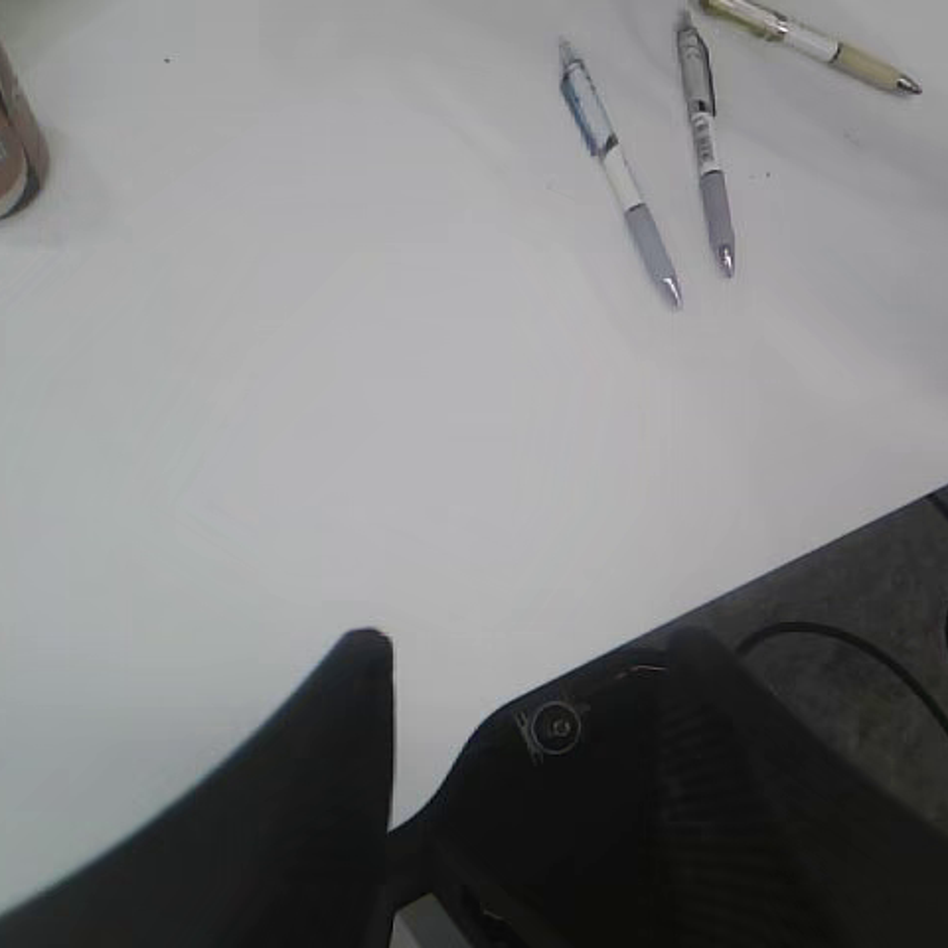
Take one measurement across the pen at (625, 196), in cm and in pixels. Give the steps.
Physical size ≈ 14.9 cm
Endpoints: (559, 46), (675, 307)
Apparent size = sqrt((675 - 559)^2 + (307 - 46)^2) = 286 px
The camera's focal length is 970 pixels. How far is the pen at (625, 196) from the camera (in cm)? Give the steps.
Depth = focal length * physical size / apparent size = 970 * 14.9 / 286 = 50.5 cm
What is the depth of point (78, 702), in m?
0.381
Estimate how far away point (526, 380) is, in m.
0.456
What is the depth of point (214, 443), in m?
0.416
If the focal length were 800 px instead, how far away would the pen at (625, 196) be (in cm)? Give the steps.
Depth = focal length * physical size / apparent size = 800 * 14.9 / 286 = 41.7 cm
